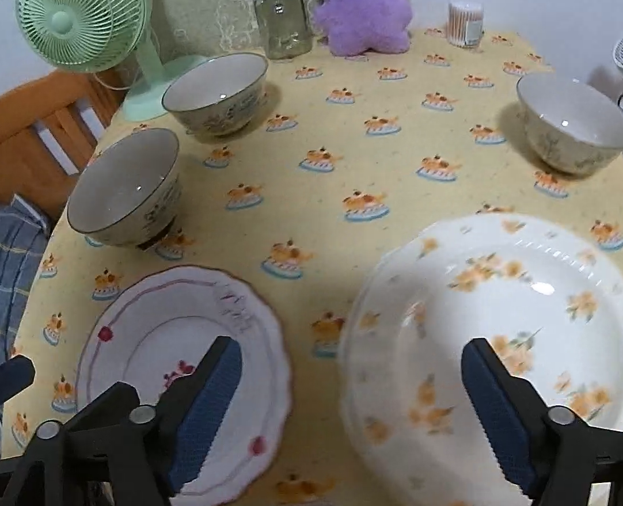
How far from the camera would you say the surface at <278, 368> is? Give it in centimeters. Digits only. 20.6
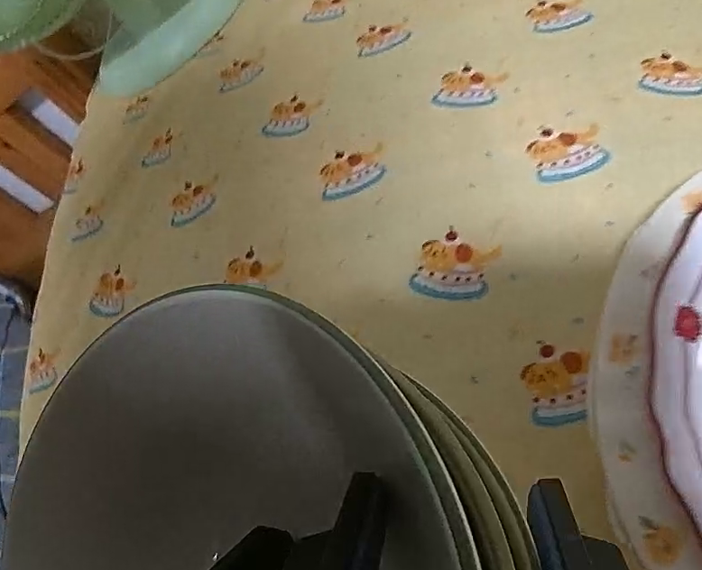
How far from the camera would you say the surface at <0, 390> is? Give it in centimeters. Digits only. 76.7
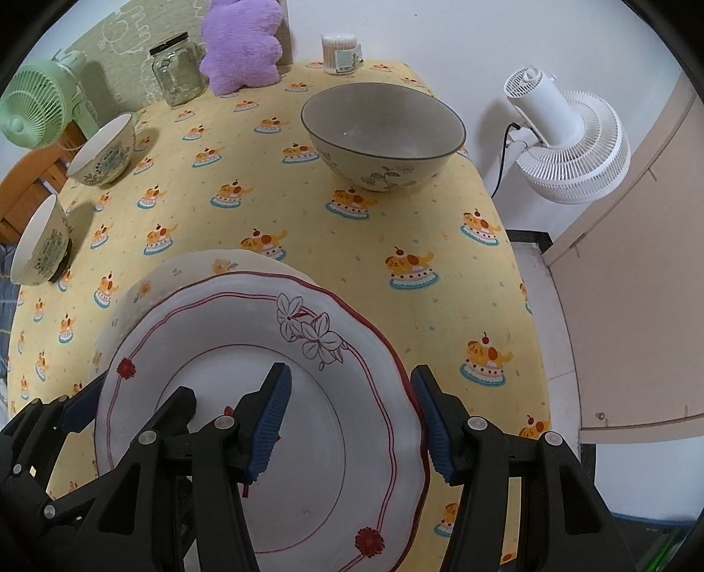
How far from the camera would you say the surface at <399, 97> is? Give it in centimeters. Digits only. 19.2
